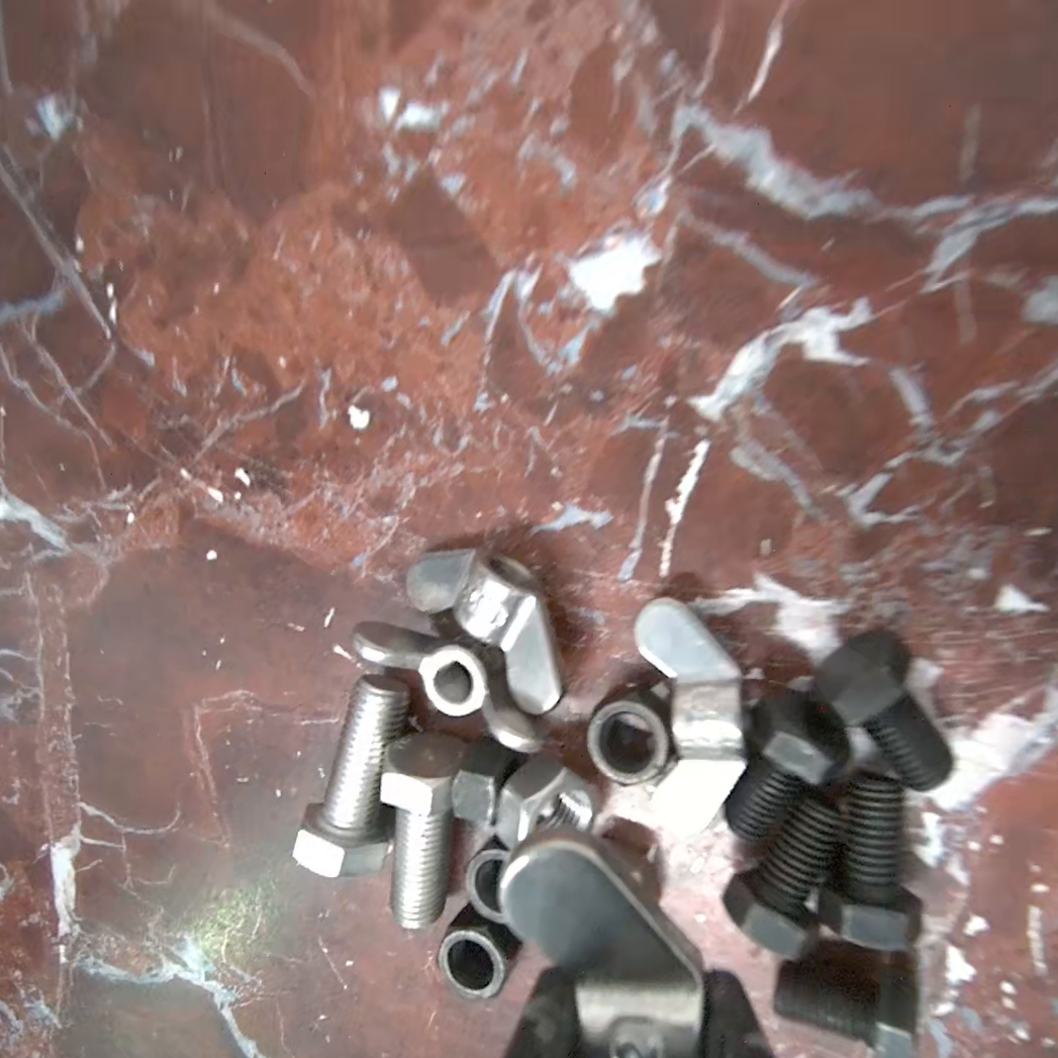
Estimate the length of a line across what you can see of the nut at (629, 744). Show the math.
Real size ≈ 2.3 cm
Opposite edges: (624, 690), (633, 786)
Size in the image = sqrt((633 - 624)^2 + (786 - 690)^2) = 96 px
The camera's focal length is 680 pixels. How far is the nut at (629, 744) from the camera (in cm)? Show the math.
Depth = focal length * real size / size in the image = 680 * 2.3 / 96 = 16.3 cm
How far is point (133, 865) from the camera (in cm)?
23.4
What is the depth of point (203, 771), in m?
0.220
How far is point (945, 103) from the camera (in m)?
0.144
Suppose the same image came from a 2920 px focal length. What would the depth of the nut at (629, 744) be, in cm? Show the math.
Depth = focal length * real size / size in the image = 2920 * 2.3 / 96 = 70.0 cm
